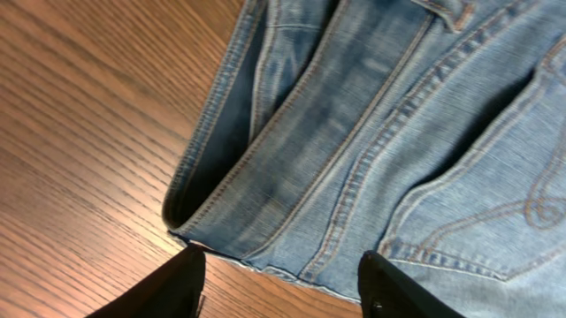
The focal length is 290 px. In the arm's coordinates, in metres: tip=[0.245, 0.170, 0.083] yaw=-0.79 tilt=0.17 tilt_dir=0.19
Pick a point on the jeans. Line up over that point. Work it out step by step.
Jeans: at (378, 144)
Spot straight below the gripper: (268, 167)
Error right in the picture ≈ 0.061 m
Error up in the picture ≈ 0.021 m
Picture right, in the arm's axes = (cos(yaw), sin(yaw)) = (cos(-0.79), sin(-0.79)) = (0.704, -0.710)
Picture up, in the arm's axes = (-sin(yaw), cos(yaw)) = (0.710, 0.704)
Move = error right · picture right + error up · picture up = 0.061 · (0.704, -0.710) + 0.021 · (0.710, 0.704) = (0.058, -0.029) m
New position = tip + move = (0.245, 0.170) + (0.058, -0.029) = (0.303, 0.141) m
Distance to move = √(0.058² + (-0.029)²) = 0.065 m
Lined up before moving (within 0.02 m)? 0.065 ≥ 0.02, so no
